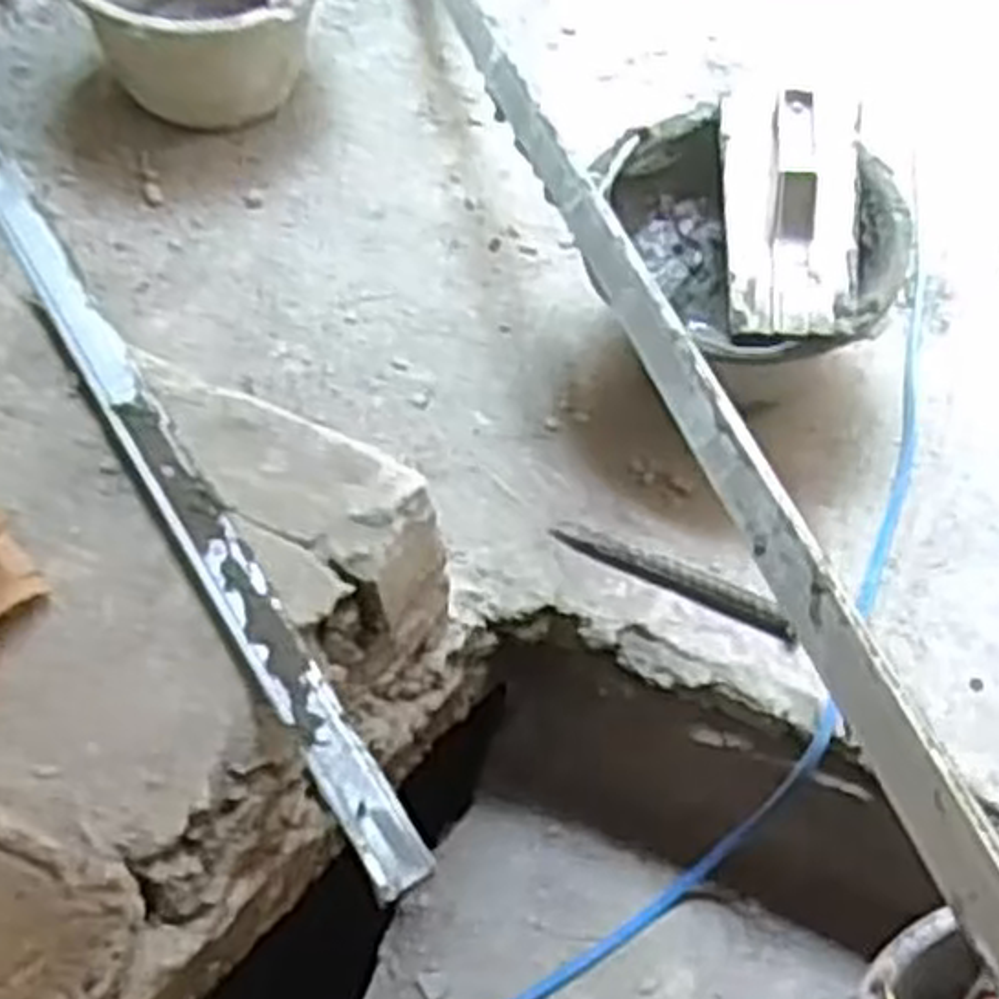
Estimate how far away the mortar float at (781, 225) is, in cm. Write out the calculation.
Endpoints: (789, 85), (789, 338)
Real span ≈ 19.3 cm
Span in the image = 338 − 85 = 253 px
Focal length ≈ 1320 px
Depth = focal length × real span ÷ span in the image = 1320 × 19.3 ÷ 253 = 100.7 cm
